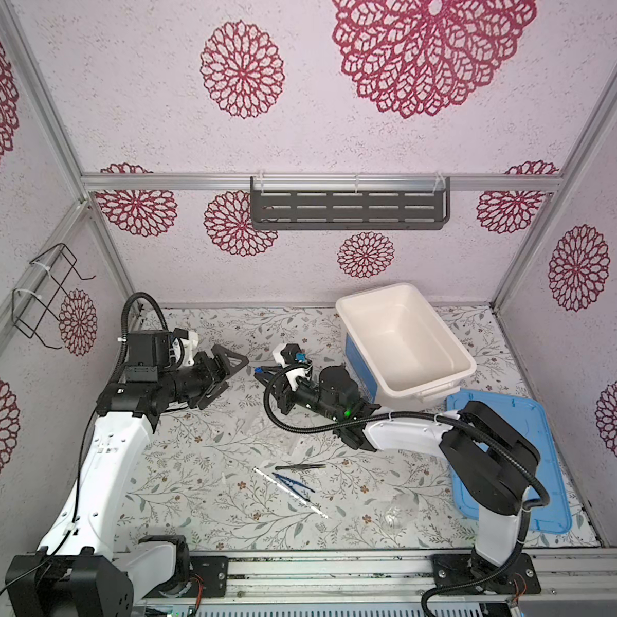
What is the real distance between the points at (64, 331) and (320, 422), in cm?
66.2
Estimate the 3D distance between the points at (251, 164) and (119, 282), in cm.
55.5
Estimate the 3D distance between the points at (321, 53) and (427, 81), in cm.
23.0
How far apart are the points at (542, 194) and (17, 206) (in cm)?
122.5
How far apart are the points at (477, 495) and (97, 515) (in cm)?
47.6
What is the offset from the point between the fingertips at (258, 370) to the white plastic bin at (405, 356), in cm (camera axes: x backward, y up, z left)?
-29.5, 2.1, -39.5
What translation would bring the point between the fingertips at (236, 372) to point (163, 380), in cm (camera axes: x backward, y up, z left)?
14.7, -0.2, 9.5
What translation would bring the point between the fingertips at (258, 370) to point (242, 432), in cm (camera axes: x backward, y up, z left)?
-13.7, -16.4, 5.6
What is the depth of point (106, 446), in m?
0.482
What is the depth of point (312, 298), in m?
1.266
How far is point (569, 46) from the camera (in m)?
0.754
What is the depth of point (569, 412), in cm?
96.7
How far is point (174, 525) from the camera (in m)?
0.821
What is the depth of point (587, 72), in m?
0.787
